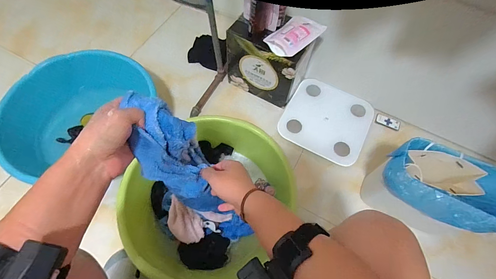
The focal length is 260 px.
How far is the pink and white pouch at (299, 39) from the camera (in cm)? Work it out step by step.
Opposite edges: (273, 52), (314, 21)
Physical size ≈ 15.9 cm
Apparent size = √((314 − 273)² + (52 − 21)²) = 51 px
Depth = focal length × physical size / apparent size = 260 × 15.9 / 51 = 81.1 cm
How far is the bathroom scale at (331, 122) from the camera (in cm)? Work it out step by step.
Opposite edges: (286, 105), (364, 143)
Physical size ≈ 31.9 cm
Apparent size = √((364 − 286)² + (143 − 105)²) = 87 px
Depth = focal length × physical size / apparent size = 260 × 31.9 / 87 = 95.3 cm
